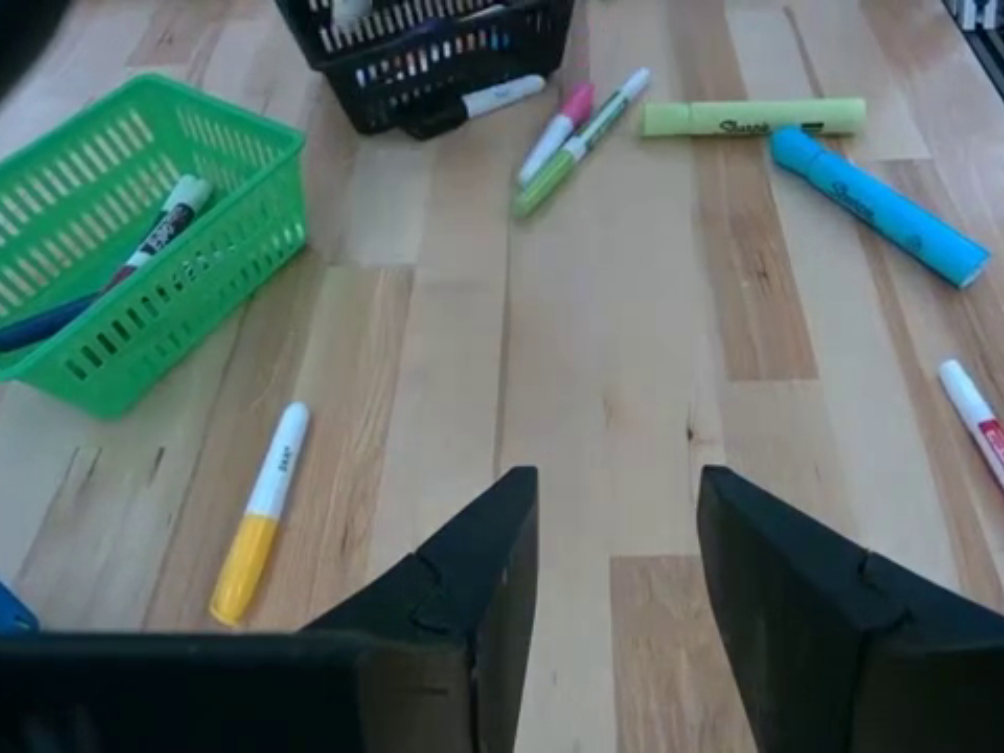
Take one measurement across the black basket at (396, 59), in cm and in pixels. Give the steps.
Actual span ≈ 13.7 cm
Edge pixels: (312, 66), (555, 66)
Span in the image = 555 − 312 = 243 px
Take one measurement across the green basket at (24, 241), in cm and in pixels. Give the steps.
Actual span ≈ 11.8 cm
Edge pixels: (27, 147), (204, 336)
Span in the image = √((204 − 27)² + (336 − 147)²) = 259 px
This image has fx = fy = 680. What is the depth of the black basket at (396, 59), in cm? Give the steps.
Depth = focal length × actual span / span in the image = 680 × 13.7 / 243 = 38.3 cm
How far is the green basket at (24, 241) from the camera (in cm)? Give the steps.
Depth = focal length × actual span / span in the image = 680 × 11.8 / 259 = 31.0 cm
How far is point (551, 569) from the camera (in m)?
0.240
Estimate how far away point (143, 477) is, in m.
0.268
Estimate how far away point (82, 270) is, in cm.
33.2
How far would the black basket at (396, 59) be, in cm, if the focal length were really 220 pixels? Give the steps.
Depth = focal length × actual span / span in the image = 220 × 13.7 / 243 = 12.4 cm
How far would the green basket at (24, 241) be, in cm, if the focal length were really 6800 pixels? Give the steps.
Depth = focal length × actual span / span in the image = 6800 × 11.8 / 259 = 309.8 cm
